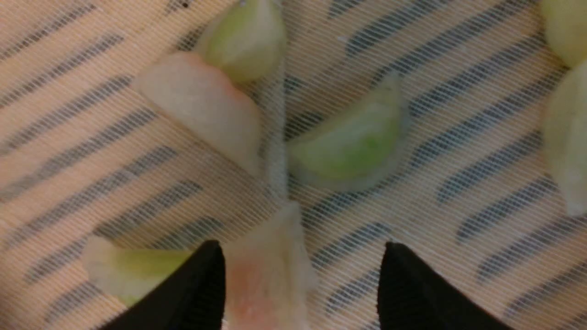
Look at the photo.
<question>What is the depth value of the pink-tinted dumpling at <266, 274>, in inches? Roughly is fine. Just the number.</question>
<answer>5</answer>
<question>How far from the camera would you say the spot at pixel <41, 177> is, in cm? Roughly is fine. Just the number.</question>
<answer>14</answer>
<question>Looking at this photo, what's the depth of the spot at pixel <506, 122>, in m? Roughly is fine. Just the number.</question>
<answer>0.14</answer>
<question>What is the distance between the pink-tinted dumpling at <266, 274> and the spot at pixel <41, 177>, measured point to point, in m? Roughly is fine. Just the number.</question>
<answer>0.08</answer>
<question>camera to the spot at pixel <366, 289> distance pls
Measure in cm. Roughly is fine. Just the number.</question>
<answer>13</answer>
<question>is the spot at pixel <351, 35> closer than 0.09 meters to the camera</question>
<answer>No.</answer>
